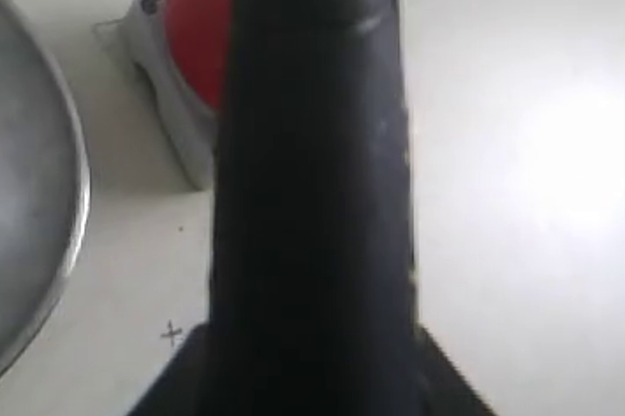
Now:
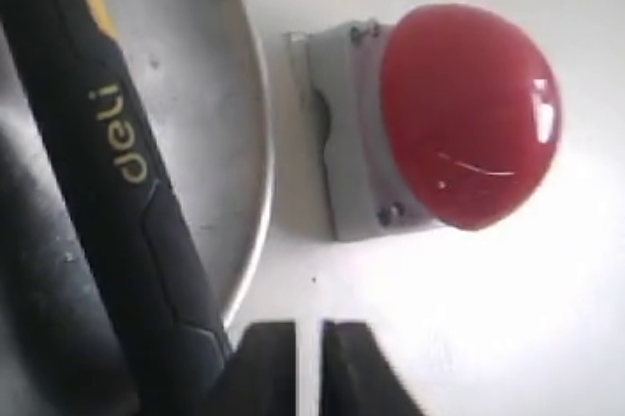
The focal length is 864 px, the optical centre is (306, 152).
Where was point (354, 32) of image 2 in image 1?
[145, 3]
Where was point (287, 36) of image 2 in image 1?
[95, 27]
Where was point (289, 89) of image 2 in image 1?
[110, 73]
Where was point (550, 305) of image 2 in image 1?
[482, 183]
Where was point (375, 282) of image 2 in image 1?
hidden
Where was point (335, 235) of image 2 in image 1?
[194, 185]
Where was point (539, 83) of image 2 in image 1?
out of view
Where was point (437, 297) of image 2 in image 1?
hidden
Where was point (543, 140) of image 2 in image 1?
hidden
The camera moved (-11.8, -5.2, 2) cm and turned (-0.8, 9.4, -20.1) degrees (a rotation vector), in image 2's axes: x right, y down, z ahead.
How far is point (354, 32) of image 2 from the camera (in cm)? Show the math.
In image 1: (145, 3)
Lens distortion: small
Corrected for the turn = (145, 3) rotated by (0.8, -9.4, 20.1) degrees = (62, -89)
Shift in x = 62 - 354 = -292 px
Pixels from centre = 62 - 306 = -244 px
Depth = (focal length * move right - pixels from centre * move ahead) / shift = (864 * (-11.8) - (-244) * 2) / (-292) = (-10195.2 - (-488)) / (-292) = -9707.2 / (-292) = 33.2 cm
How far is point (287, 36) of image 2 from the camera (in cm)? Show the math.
In image 1: (95, 27)
Lens distortion: small
Corrected for the turn = (95, 27) rotated by (0.8, -9.4, 20.1) degrees = (2, -86)
Shift in x = 2 - 287 = -285 px
Pixels from centre = 2 - 306 = -304 px
Depth = (focal length * move right - pixels from centre * move ahead) / shift = (864 * (-11.8) - (-304) * 2) / (-285) = (-10195.2 - (-608)) / (-285) = -9587.2 / (-285) = 33.6 cm
